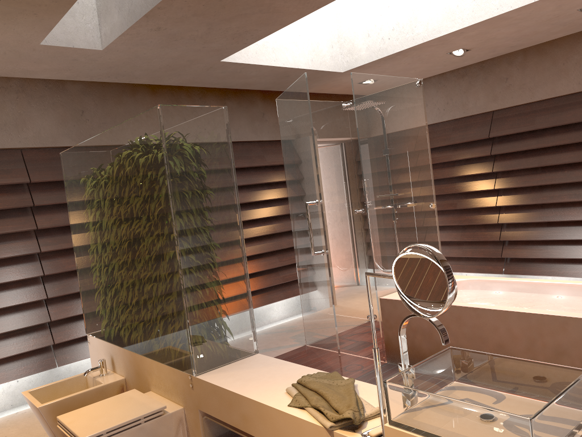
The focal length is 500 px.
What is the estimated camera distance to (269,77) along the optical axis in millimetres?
4861

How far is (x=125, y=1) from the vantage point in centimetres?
311

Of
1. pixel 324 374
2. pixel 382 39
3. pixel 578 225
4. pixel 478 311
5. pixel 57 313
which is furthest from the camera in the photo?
pixel 578 225

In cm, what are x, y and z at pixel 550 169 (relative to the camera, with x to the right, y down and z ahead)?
(265, -50, 514)

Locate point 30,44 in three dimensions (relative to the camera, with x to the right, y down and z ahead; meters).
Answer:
(-1.65, -1.10, 3.19)

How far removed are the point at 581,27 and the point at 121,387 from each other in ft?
15.3

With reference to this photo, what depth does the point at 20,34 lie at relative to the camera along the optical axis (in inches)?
118

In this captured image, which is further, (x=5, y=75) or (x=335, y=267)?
(x=335, y=267)

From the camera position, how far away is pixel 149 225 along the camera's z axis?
7.83 feet

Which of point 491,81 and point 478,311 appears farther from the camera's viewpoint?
point 491,81

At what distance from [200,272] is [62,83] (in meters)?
2.92

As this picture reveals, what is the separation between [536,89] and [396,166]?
7.16ft

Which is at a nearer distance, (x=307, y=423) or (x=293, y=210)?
(x=307, y=423)

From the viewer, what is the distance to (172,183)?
2195 millimetres

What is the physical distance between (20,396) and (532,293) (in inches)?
161

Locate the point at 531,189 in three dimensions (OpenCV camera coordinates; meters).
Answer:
(2.54, -0.30, 5.31)

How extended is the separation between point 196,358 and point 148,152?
3.13 feet

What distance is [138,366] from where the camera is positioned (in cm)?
272

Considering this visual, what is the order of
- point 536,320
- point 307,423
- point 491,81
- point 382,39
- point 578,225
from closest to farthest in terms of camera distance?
point 307,423 → point 536,320 → point 382,39 → point 578,225 → point 491,81

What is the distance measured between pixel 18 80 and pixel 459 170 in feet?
15.0

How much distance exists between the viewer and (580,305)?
3.26 m

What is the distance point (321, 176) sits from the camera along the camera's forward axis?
4725 mm

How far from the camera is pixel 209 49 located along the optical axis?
3757 mm
